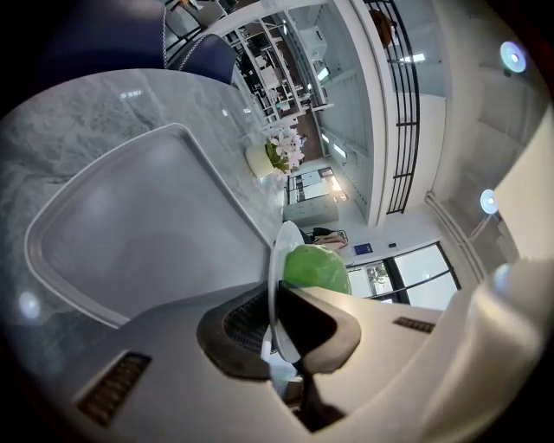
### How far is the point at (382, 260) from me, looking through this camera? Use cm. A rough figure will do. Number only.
296

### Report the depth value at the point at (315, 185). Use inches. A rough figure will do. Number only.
223

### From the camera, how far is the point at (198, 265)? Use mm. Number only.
181

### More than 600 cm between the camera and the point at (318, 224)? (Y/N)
N.

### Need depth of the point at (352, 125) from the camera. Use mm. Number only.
2977

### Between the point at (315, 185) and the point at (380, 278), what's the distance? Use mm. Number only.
4343

